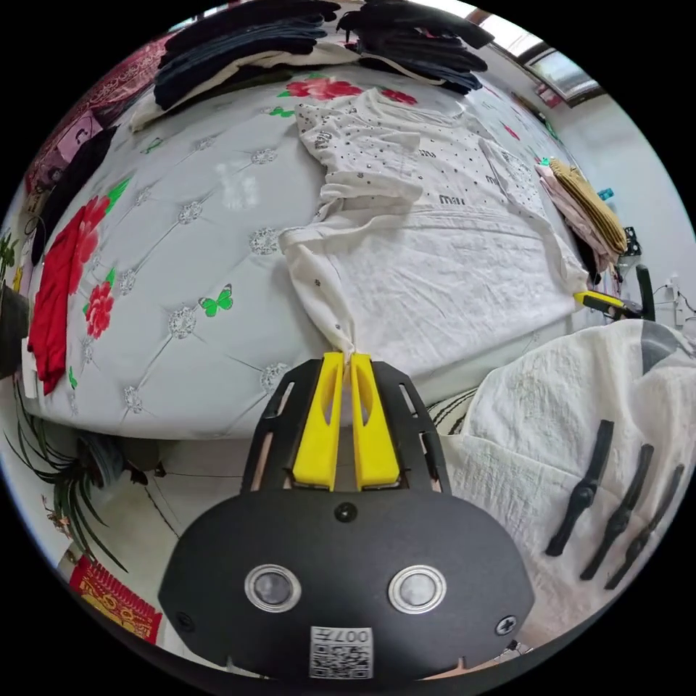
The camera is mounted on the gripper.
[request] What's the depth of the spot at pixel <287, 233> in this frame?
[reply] It's roughly 20cm from the lens.
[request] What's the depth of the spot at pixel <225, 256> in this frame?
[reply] It's roughly 21cm from the lens.
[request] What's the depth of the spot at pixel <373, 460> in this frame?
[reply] It's roughly 7cm from the lens.
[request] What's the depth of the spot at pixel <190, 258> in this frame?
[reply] It's roughly 20cm from the lens.
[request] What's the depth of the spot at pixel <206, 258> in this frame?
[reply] It's roughly 20cm from the lens.
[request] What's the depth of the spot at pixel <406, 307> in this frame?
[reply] It's roughly 24cm from the lens.
